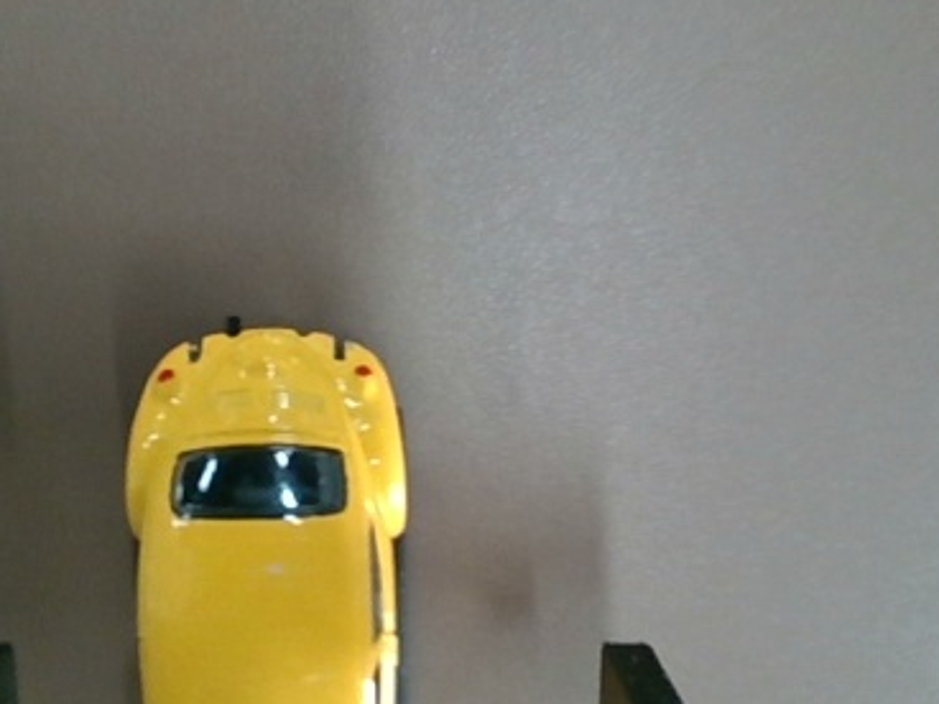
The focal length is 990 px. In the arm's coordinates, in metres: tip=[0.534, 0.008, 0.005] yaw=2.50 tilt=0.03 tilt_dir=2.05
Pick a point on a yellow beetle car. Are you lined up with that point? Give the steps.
Yellow beetle car: at (266, 450)
Going straight down, the gripper lands at: (310, 662)
Gap right in the picture ≈ -0.005 m
Gap up in the picture ≈ 0.040 m
Picture right, in the arm's axes = (cos(yaw), sin(yaw)) = (cos(2.50), sin(2.50)) = (-0.801, 0.598)
Picture up, in the arm's axes = (-sin(yaw), cos(yaw)) = (-0.598, -0.801)
Move = gap right × picture right + gap up × picture up = -0.005 × (-0.801, 0.598) + 0.040 × (-0.598, -0.801) = (-0.020, -0.035) m
Target = tip + move = (0.534, 0.008) + (-0.020, -0.035) = (0.514, -0.027) m
Length of the move = √((-0.020)² + (-0.035)²) = 0.040 m
Lined up (within 0.02 m)? 0.040 ≥ 0.02, so no
